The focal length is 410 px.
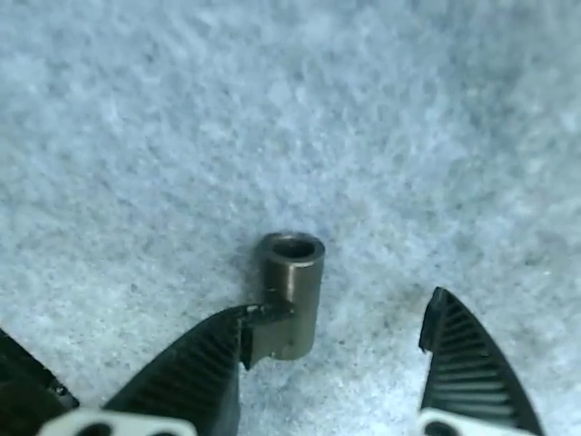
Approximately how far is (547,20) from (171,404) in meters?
0.108

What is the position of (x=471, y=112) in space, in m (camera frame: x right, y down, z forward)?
(0.039, -0.024, 0.094)

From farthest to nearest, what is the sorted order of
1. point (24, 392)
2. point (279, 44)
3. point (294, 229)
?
point (24, 392) → point (294, 229) → point (279, 44)

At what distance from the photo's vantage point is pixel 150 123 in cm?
10.1

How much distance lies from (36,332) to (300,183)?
10.5 centimetres

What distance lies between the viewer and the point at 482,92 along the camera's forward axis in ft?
0.302

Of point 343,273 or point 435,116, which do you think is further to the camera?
point 343,273

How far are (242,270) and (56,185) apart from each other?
55mm

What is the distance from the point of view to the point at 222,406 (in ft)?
0.270

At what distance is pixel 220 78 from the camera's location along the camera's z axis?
0.094 m

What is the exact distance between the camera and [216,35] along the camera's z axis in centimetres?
9.0

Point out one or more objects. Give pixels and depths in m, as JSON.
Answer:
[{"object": "dark metal sleeve", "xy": [292, 289], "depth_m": 0.105}]

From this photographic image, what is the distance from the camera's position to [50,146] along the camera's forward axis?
0.105m

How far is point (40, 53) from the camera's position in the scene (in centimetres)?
9.4

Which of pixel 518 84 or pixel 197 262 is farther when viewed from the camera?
pixel 197 262

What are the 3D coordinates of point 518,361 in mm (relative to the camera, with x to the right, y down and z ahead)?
(70, 46, 131)

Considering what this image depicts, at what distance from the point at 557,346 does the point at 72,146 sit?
15.1 cm

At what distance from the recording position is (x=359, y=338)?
5.15 inches
